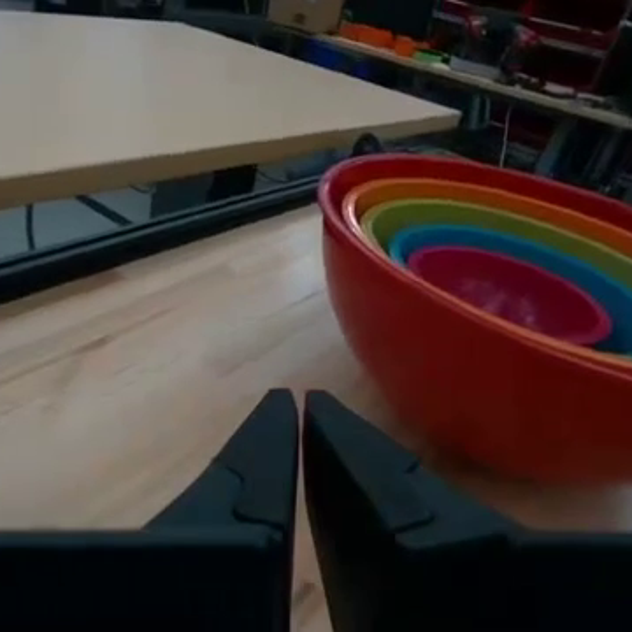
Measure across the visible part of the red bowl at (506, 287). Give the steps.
Actual size ≈ 11.6 cm
Edges: (418, 250), (610, 329)
Apparent size = sqrt((610 - 418)^2 + (329 - 250)^2) = 208 px
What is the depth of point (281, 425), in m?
0.088
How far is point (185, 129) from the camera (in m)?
0.601
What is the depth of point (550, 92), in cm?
274.5
